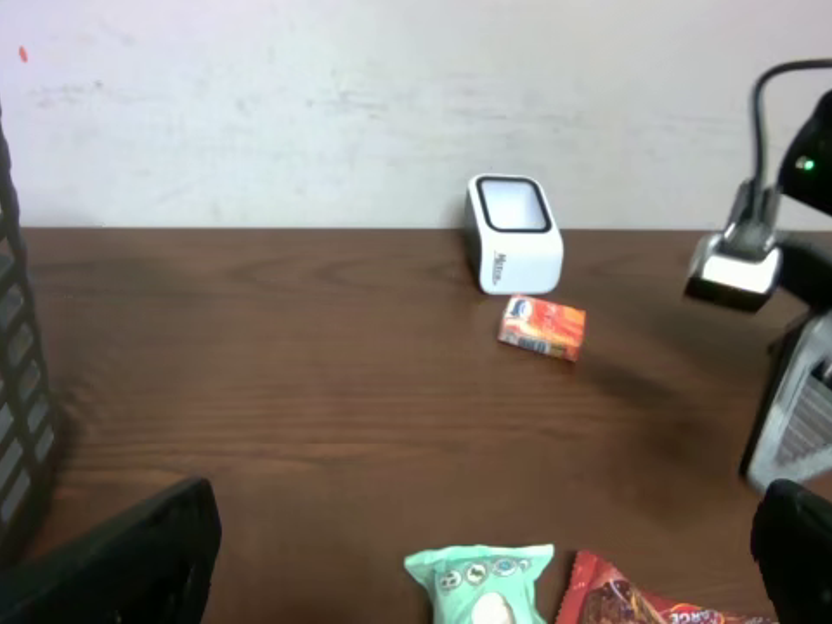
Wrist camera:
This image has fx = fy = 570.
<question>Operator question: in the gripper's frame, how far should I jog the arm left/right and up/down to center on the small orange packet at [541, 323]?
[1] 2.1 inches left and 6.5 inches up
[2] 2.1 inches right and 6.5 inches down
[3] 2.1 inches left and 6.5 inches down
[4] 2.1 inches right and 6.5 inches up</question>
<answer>[2]</answer>
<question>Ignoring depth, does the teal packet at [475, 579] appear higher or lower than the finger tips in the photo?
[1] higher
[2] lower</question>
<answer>[2]</answer>
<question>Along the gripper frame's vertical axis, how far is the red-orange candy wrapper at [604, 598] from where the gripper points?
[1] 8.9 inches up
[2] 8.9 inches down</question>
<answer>[2]</answer>
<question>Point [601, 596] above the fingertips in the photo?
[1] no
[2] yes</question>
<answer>[1]</answer>
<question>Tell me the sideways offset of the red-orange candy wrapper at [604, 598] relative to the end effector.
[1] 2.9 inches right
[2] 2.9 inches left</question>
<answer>[1]</answer>
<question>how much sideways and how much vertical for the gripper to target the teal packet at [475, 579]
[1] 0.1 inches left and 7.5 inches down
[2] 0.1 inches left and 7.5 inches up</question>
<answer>[1]</answer>
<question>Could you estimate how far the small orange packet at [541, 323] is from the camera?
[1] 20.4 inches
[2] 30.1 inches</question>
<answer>[1]</answer>
